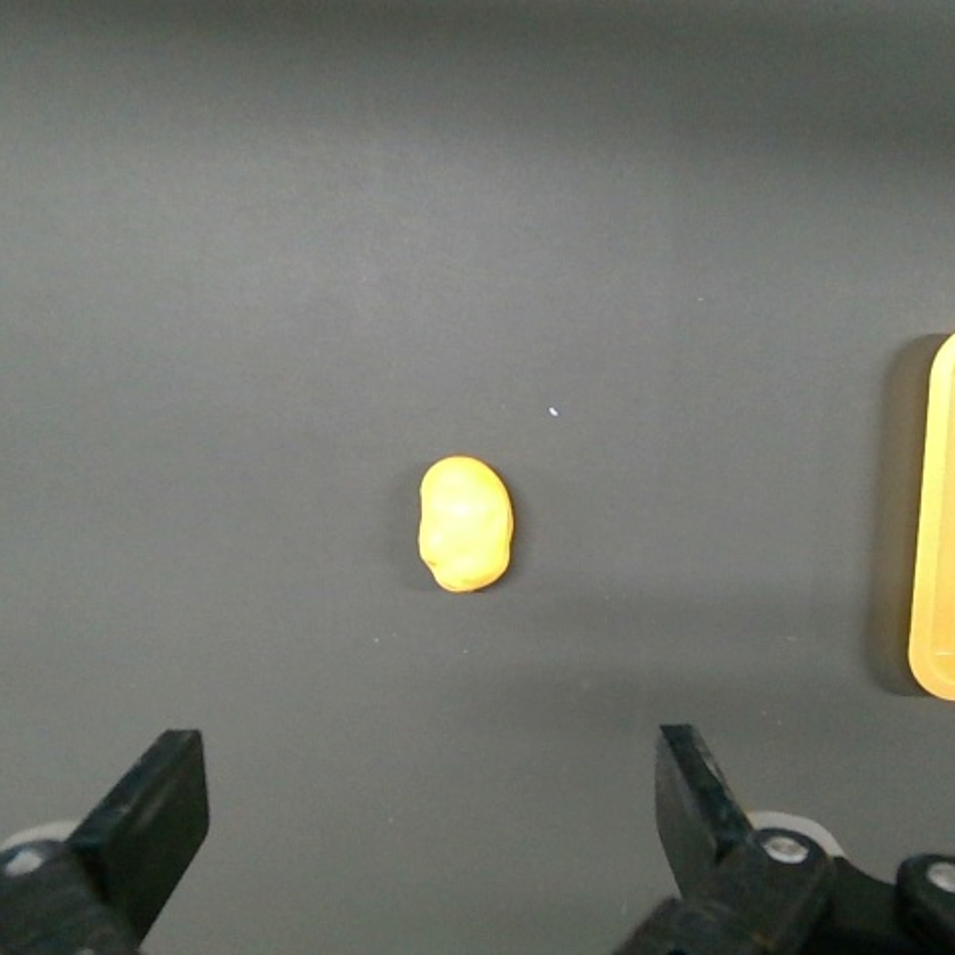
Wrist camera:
Question: What's the gripper-frame vertical offset between the gripper's line and the lumpy yellow potato located at 464,526, in metres? Return JSON. Count down as positive.
Answer: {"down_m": -0.005}

Question: How far into the scene is the lumpy yellow potato located at 464,526, counting from the camera, in metres? Return JSON.
Answer: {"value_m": 0.513}

